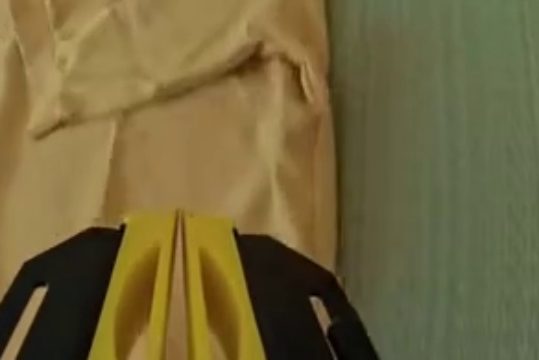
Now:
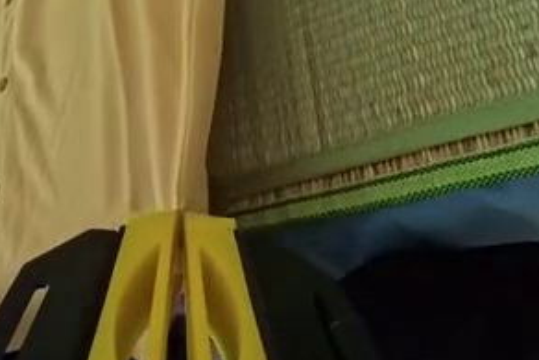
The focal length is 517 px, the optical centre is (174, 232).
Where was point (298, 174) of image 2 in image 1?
out of view
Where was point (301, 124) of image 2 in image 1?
out of view
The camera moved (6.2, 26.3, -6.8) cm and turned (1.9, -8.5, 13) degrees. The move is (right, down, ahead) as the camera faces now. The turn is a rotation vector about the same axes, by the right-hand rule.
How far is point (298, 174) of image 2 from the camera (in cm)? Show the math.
Same point in image 1: out of view, so can't triangulate
Depth by eye ≈ 25.7 cm
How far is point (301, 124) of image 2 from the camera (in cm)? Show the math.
Same point in image 1: out of view, so can't triangulate
Depth by eye ≈ 25.9 cm
